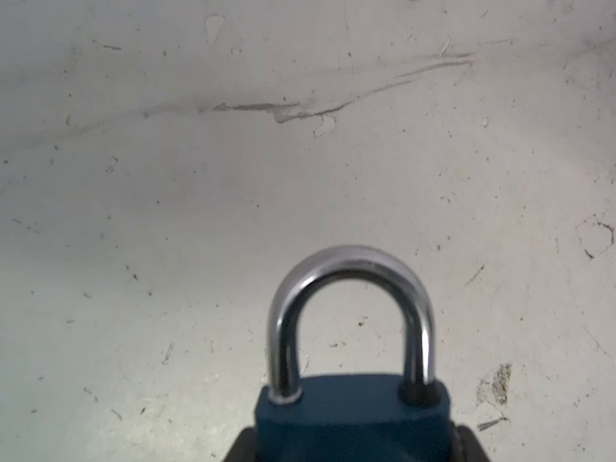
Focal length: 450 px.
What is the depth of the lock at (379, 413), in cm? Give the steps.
Actual span ≈ 3.6 cm
Endpoints: (255, 417), (449, 411)
Span in the image = sqrt((449 - 255)^2 + (417 - 411)^2) = 194 px
Distance from the camera = focal length * actual span / span in the image = 450 * 3.6 / 194 = 8.4 cm
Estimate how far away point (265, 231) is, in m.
0.180
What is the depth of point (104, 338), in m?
0.164
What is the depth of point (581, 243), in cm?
22.7
